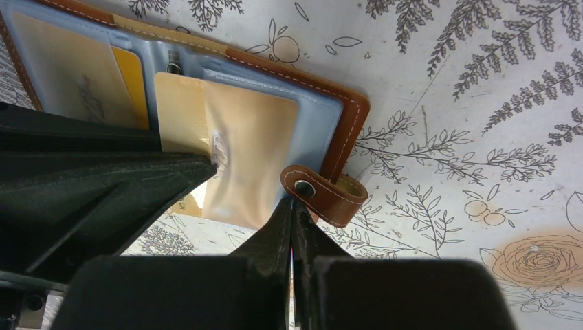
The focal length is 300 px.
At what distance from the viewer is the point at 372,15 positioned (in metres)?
0.09

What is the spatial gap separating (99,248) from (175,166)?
54 millimetres

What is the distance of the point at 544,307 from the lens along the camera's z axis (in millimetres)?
160

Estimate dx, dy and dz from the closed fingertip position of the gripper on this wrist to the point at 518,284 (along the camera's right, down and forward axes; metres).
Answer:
(0.119, 0.043, 0.005)

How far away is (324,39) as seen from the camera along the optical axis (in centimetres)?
10.2

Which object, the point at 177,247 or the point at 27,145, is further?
the point at 177,247

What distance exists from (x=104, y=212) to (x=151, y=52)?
6.6 cm

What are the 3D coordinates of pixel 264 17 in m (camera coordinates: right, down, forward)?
(-0.010, -0.052, 0.103)

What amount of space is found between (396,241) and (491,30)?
0.346 ft

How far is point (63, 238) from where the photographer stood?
0.11 m

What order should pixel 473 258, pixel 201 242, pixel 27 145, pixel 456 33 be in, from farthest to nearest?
pixel 201 242
pixel 473 258
pixel 27 145
pixel 456 33

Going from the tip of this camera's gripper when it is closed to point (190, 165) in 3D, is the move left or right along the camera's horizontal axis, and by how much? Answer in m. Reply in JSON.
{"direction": "left", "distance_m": 0.043}

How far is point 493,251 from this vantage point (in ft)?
0.47

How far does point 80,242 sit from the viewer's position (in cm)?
12.7

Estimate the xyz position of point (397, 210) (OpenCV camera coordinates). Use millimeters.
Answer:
(49, 20, 143)

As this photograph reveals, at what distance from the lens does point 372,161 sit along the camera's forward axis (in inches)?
5.07

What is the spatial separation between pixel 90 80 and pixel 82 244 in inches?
2.77

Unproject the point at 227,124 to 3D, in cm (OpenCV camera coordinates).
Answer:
(-2.7, -1.8, 12.1)

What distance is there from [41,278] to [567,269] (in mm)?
230

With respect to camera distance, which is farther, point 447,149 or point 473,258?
point 473,258

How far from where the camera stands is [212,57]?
109 millimetres

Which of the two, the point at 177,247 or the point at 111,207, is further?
the point at 177,247

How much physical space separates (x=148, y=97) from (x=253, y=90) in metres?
0.05

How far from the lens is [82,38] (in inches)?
4.42

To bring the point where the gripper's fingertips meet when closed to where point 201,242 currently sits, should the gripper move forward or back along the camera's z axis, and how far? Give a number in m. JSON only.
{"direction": "forward", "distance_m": 0.056}

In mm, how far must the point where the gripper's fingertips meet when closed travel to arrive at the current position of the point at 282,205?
19

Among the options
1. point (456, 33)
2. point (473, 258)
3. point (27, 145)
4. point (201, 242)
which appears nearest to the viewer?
point (456, 33)
